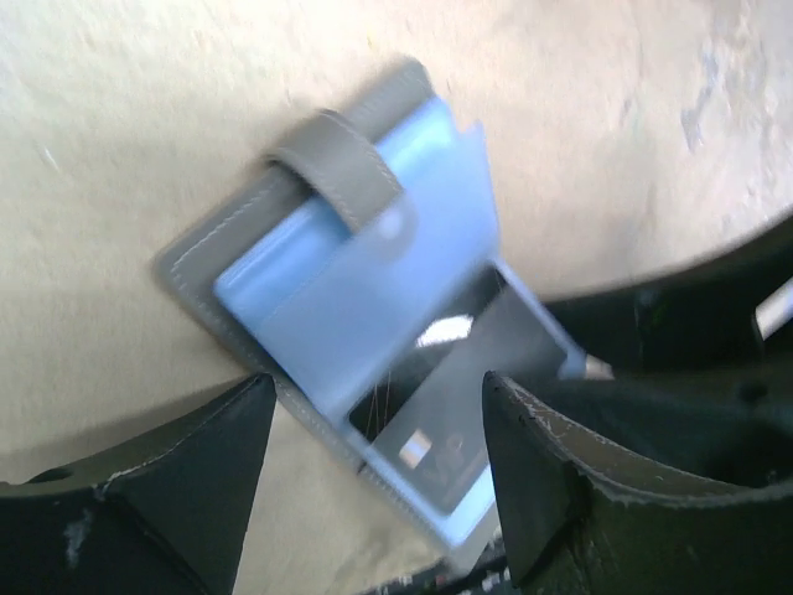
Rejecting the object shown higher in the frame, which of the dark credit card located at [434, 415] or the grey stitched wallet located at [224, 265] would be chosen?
the dark credit card
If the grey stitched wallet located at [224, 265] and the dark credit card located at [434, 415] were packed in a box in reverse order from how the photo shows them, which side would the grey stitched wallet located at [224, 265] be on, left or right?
right
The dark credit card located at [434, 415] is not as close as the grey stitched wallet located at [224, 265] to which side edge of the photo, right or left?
left
